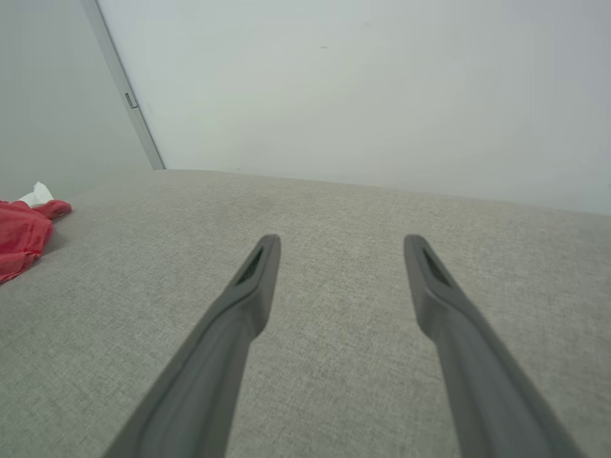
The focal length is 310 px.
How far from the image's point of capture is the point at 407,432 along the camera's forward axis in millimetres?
133

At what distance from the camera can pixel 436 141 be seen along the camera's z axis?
1.521ft

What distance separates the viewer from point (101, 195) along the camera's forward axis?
496 millimetres

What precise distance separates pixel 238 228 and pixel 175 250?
2.33 inches

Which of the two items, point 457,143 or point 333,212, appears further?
point 457,143

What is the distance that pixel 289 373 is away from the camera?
0.558 ft

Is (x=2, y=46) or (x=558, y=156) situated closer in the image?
(x=558, y=156)

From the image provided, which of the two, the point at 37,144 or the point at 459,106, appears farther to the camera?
the point at 37,144

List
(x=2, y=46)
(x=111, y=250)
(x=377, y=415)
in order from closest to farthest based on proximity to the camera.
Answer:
(x=377, y=415), (x=111, y=250), (x=2, y=46)

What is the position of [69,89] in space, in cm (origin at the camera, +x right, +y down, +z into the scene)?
(-50.9, -30.2, 69.8)

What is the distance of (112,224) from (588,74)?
23.21 inches

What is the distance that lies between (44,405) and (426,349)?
22.0 cm

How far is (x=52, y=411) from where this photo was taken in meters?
0.181

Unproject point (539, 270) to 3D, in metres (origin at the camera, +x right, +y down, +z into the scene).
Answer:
(0.164, 0.029, 0.201)

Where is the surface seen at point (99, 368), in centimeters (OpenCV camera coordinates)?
(-12.6, 8.6, 20.0)

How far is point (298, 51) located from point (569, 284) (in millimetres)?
509

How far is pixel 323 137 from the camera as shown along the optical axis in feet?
1.883

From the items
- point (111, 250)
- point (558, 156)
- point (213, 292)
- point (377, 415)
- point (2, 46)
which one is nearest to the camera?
point (377, 415)

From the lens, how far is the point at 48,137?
690 mm

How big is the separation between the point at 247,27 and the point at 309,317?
55.0 cm

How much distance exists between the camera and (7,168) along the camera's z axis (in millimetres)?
647

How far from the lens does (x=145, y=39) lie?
27.32 inches

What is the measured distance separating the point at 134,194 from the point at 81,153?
0.401 m
